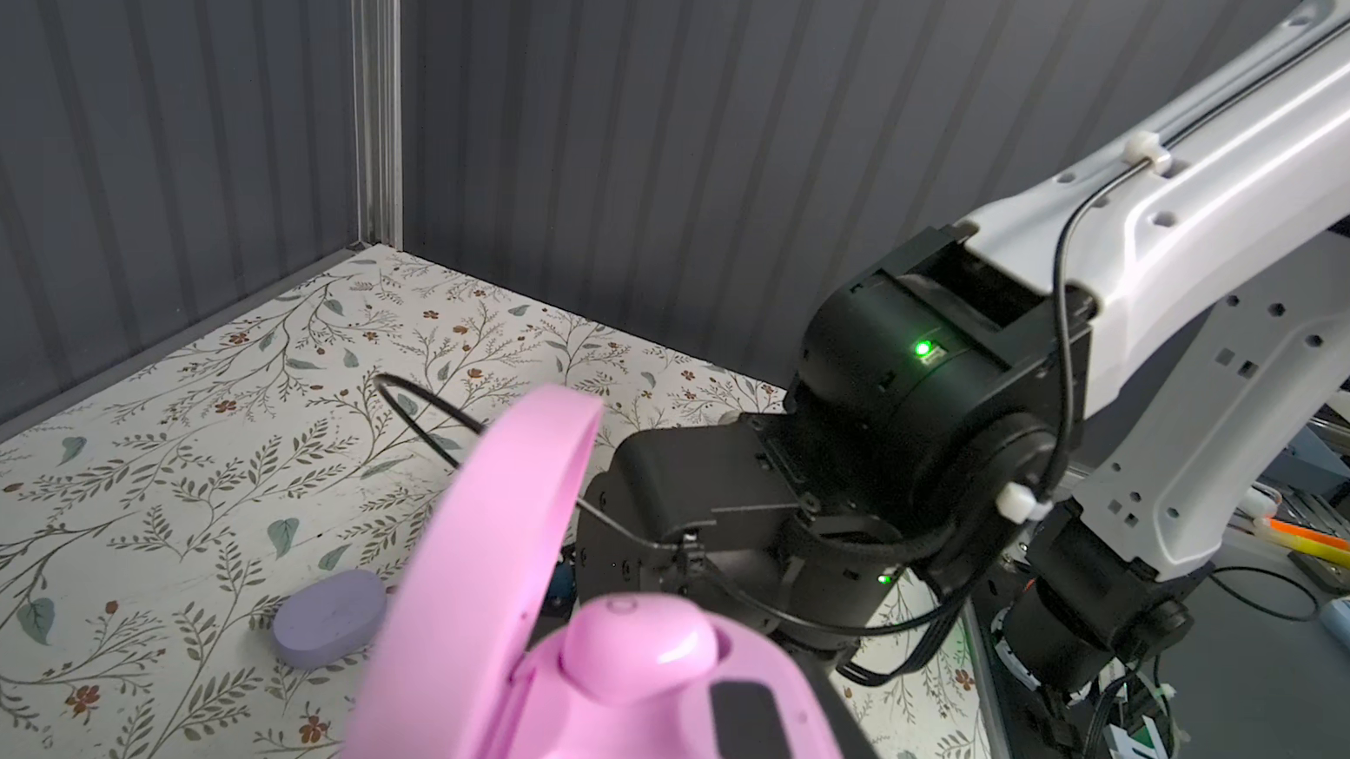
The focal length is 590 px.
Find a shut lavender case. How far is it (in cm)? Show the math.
Position in the image: (327, 616)
Edges: (312, 584), (348, 655)
Size in the image = √((348 − 312)² + (655 − 584)²) = 80 px
True size ≈ 4.5 cm
Depth = focal length × true size / size in the image = 590 × 4.5 / 80 = 33.2 cm
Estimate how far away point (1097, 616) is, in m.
0.37
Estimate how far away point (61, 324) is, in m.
0.46
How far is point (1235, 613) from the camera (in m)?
0.56
